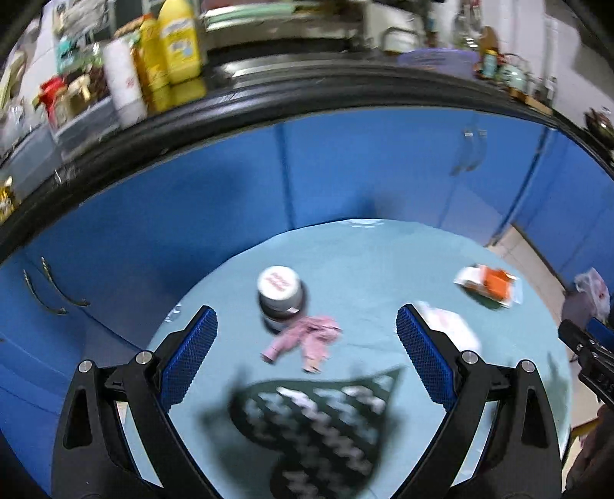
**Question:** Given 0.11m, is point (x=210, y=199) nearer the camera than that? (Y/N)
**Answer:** N

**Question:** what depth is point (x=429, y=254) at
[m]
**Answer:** Maybe 0.274m.

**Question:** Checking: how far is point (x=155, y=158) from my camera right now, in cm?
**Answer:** Close to 17.9cm.

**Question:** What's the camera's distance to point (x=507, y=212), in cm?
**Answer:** 82.2cm, roughly.

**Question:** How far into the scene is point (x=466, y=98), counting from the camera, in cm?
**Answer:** Approximately 26.6cm.

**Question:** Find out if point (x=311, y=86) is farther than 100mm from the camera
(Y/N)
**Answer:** Y

